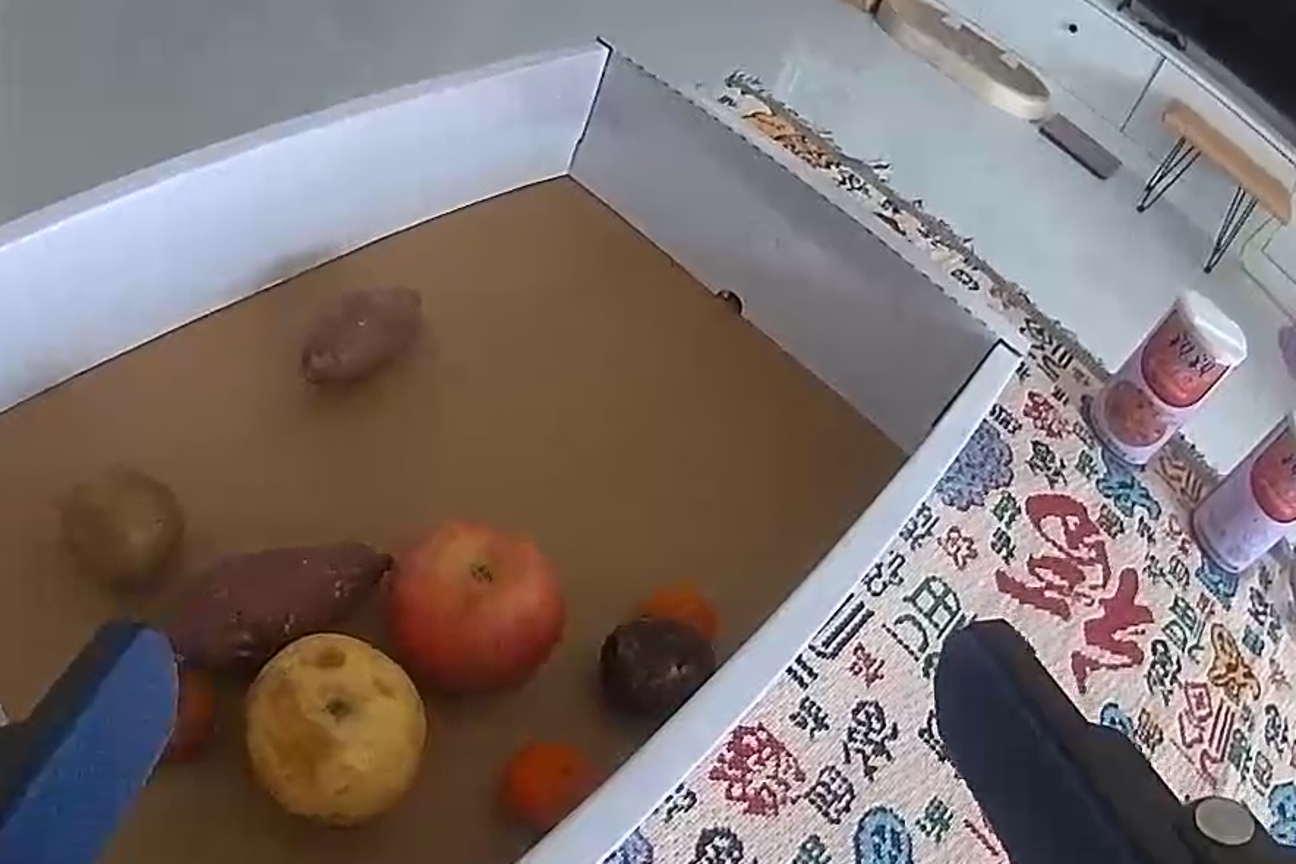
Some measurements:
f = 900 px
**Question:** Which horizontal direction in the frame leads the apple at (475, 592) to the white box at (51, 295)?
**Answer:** left

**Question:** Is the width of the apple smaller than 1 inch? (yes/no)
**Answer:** no

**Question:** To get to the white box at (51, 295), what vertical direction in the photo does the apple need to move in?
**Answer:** up

